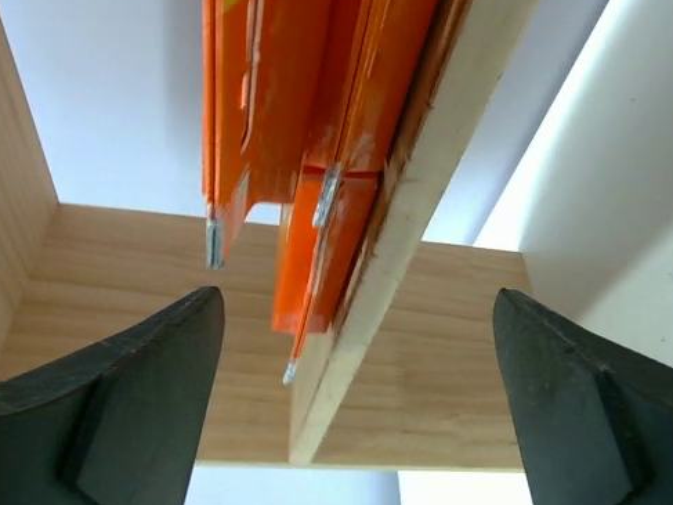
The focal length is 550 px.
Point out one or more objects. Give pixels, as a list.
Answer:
- orange boxes [321,60]

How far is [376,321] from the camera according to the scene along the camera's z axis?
0.691 feet

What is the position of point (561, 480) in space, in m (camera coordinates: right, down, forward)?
(0.041, 0.041, 0.099)

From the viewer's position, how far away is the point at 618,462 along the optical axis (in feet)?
0.250

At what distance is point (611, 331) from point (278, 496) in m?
0.617

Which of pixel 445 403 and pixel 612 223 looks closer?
pixel 612 223

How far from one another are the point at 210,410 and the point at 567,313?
0.929ft

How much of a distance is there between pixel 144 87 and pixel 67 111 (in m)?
0.077

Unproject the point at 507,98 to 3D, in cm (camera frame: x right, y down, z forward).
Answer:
(15.6, -14.0, 48.2)

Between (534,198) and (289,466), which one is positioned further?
(534,198)

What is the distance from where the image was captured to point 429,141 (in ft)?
0.445

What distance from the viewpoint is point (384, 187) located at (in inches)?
6.28

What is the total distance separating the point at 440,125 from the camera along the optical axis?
0.131m

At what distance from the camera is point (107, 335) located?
40.0cm

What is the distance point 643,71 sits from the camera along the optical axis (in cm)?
35.9

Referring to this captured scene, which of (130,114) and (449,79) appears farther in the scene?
(130,114)

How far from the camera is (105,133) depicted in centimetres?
50.4

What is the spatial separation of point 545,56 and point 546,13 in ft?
0.132
